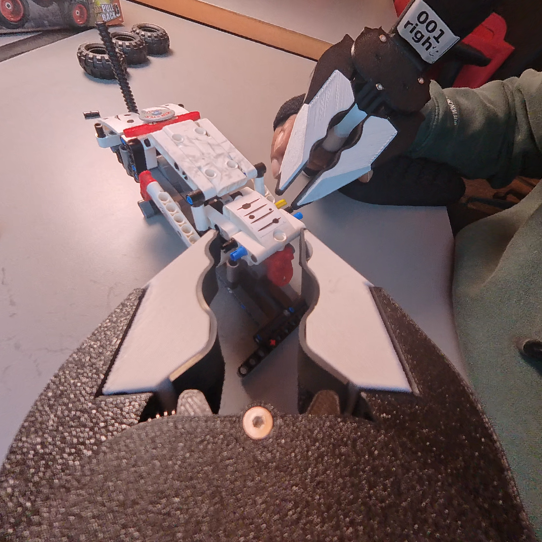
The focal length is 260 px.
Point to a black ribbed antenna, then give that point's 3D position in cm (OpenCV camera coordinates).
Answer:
(114,63), at (-10.7, -14.2, 16.7)

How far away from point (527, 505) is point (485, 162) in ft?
1.093

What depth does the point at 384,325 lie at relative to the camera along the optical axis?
0.267 feet

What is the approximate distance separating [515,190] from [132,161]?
7.487 feet

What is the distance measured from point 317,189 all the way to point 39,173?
0.246 metres

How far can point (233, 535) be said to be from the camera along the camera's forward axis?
0.133ft

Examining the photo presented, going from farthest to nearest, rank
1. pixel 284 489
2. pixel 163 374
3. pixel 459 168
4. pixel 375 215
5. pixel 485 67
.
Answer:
pixel 485 67, pixel 459 168, pixel 375 215, pixel 163 374, pixel 284 489

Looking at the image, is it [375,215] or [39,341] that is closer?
[39,341]

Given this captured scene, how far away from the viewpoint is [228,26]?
49.3cm

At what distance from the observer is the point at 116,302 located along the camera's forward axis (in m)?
0.177

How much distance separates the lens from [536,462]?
153 mm

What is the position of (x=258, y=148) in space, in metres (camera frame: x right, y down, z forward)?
(-0.016, -0.150, 0.307)

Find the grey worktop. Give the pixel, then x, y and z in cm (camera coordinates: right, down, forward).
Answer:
(41, 285), at (-15.7, 1.0, 17.2)

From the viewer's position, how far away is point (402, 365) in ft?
0.229

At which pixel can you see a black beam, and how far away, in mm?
(272, 340), 174 mm

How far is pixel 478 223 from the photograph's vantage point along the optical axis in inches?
10.68

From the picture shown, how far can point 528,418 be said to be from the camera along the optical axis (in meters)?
0.161

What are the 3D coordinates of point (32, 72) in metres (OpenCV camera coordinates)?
(-0.296, -0.247, 0.300)

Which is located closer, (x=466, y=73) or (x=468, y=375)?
(x=468, y=375)
